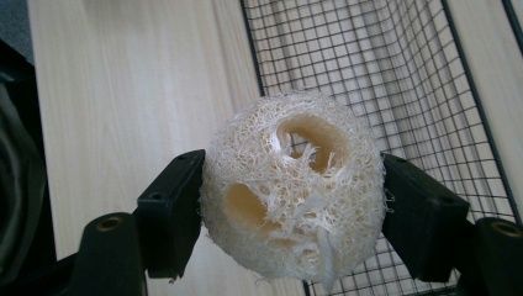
Would a 8.1 centimeters slot accommodate the loofah sponge widthwise?
Answer: Yes
What's the camera's distance to the loofah sponge? (in cm)
Answer: About 7.1 centimeters
